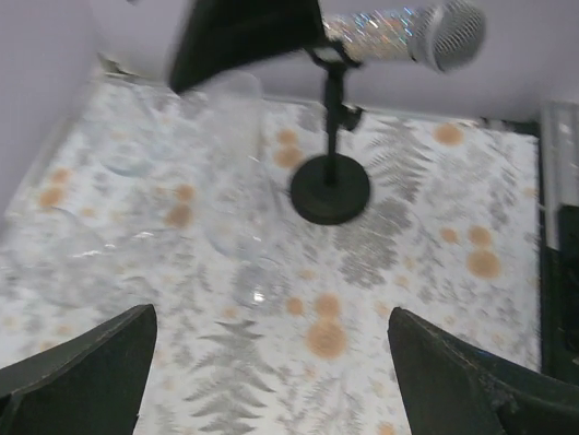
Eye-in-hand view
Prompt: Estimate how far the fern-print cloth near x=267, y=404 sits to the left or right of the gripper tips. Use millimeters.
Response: left: 10 mm

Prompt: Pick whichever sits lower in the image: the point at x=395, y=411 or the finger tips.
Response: the point at x=395, y=411

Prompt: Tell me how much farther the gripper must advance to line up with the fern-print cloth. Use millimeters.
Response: 102 mm

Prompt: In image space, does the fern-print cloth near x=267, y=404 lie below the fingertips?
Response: yes

